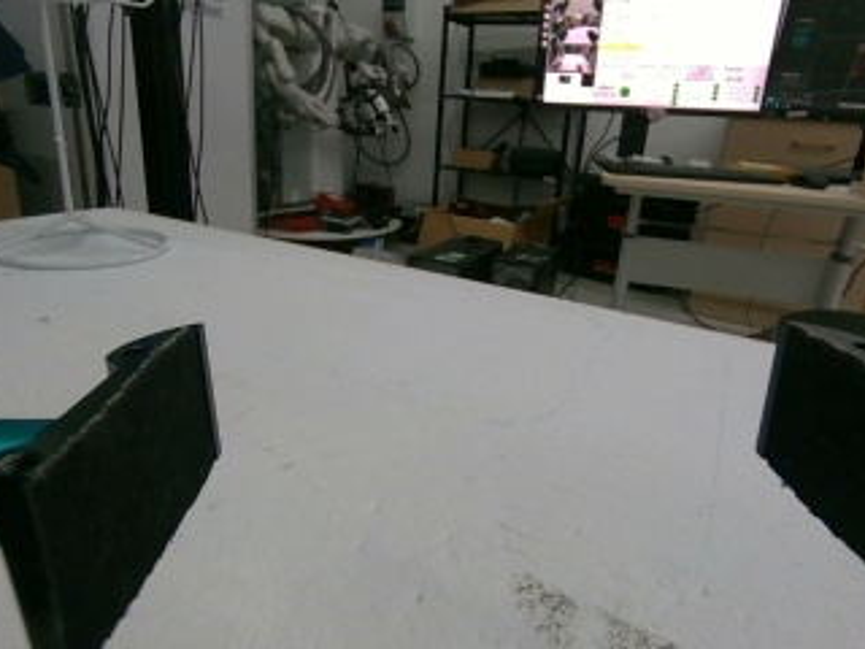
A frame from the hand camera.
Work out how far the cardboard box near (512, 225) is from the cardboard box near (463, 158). approx. 79.1 centimeters
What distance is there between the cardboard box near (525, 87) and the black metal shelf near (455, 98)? approx. 36.8 centimeters
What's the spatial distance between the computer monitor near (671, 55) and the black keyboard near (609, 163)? approx. 35.7 centimeters
